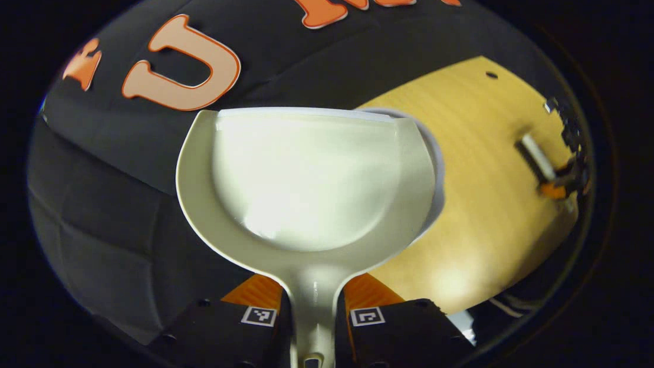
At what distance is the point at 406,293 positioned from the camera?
0.374m

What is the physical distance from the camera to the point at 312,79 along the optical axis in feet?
1.510

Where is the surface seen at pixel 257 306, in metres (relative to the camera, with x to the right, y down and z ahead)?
(-0.032, 0.070, 0.070)

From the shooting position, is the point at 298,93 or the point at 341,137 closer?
the point at 341,137

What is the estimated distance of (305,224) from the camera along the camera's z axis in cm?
15.5

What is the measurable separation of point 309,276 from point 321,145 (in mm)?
125

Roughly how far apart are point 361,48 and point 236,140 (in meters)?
0.475

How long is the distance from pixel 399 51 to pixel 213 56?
518 millimetres

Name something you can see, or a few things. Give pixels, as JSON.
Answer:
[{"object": "desk", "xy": [480, 203]}]

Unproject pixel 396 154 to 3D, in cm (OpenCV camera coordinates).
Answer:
(7.1, -3.3, 18.2)

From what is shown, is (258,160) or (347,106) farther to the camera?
(347,106)

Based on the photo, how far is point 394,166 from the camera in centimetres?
17.9

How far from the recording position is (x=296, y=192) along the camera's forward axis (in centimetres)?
16.1

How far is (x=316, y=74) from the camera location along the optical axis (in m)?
0.446

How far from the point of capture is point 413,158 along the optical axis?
16.8cm

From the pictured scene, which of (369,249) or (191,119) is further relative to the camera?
(191,119)

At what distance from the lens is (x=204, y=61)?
298 mm

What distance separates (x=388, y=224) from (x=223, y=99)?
1.787 ft
